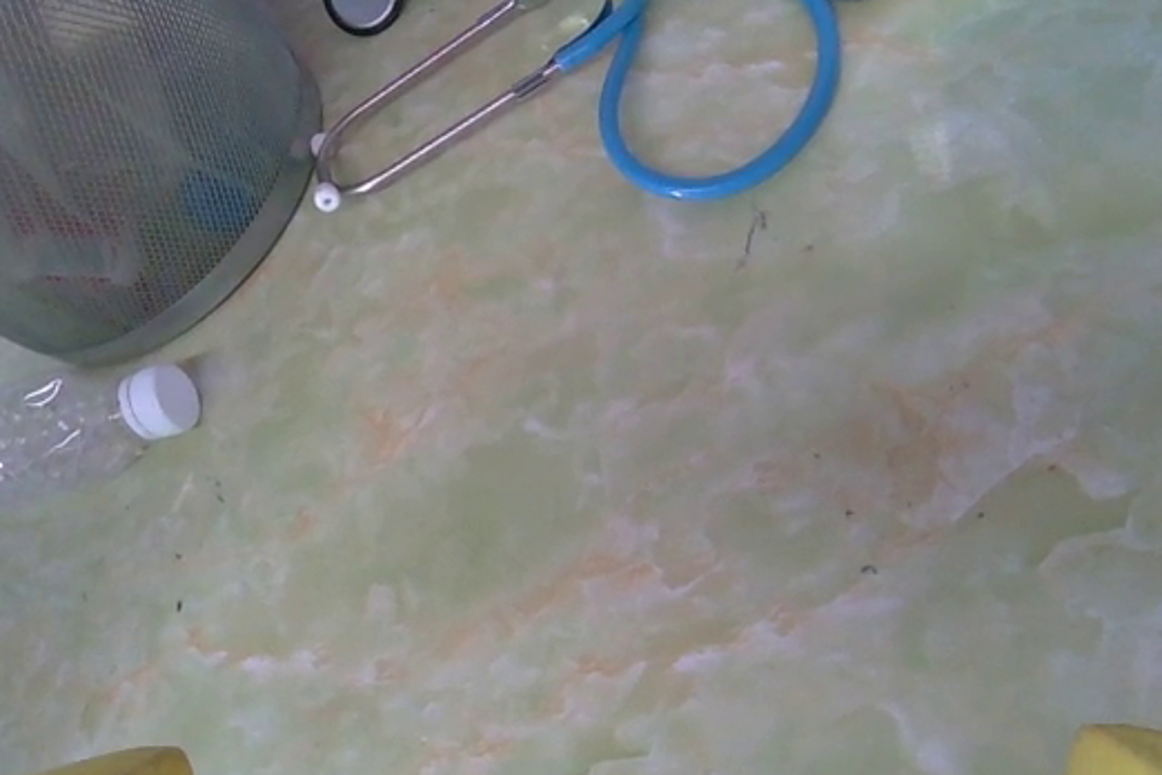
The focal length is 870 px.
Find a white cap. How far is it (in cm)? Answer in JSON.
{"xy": [156, 395], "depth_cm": 38.3}
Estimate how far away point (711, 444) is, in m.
0.303
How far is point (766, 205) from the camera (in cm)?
33.3
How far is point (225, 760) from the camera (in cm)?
32.5
